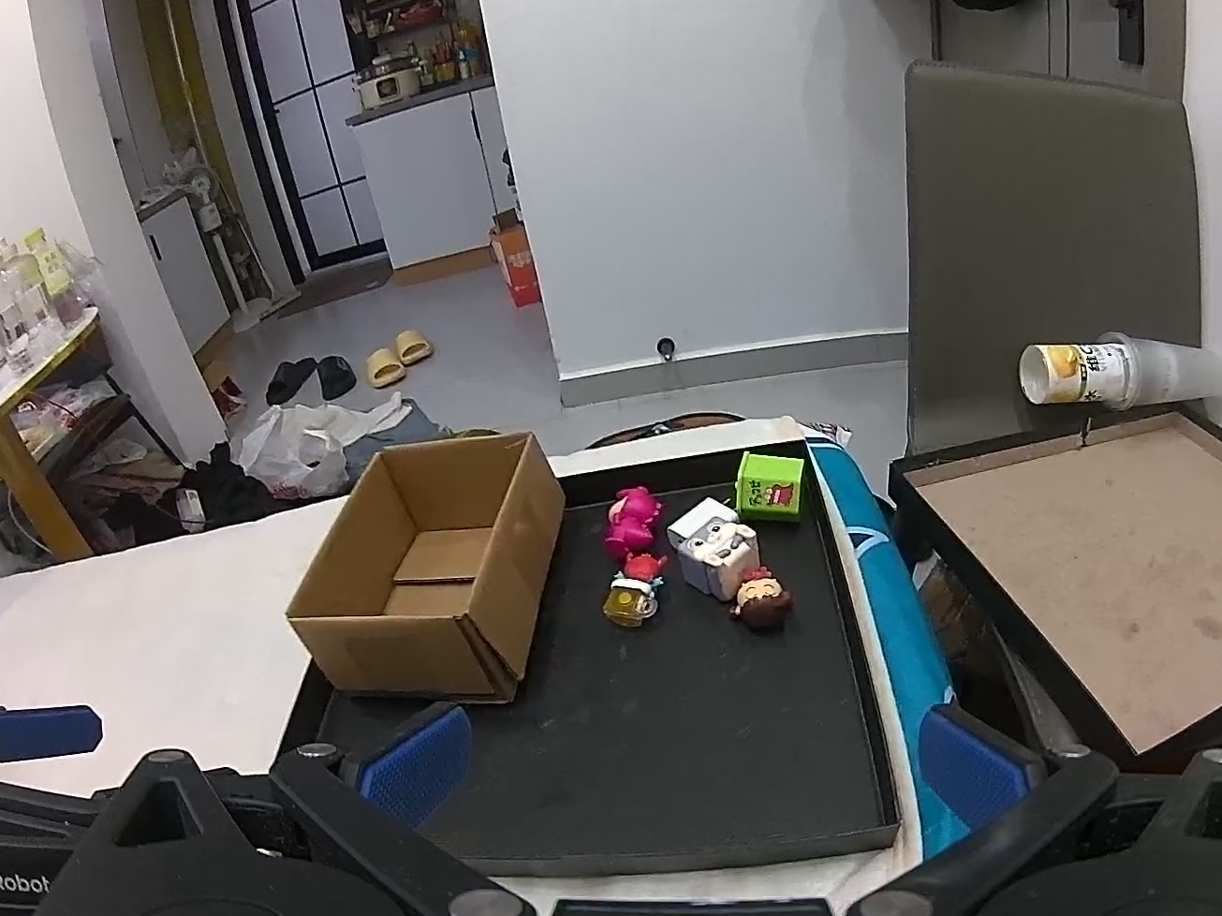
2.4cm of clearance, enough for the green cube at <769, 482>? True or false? False
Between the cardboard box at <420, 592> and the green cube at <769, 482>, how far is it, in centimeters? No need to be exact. Roughly 32cm.
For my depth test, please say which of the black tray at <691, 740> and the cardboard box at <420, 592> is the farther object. Farther: the cardboard box
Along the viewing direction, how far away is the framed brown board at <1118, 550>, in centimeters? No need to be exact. I'd say 54cm.
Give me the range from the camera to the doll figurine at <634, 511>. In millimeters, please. Close to 581mm.
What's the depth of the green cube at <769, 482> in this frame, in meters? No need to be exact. Around 0.56m.
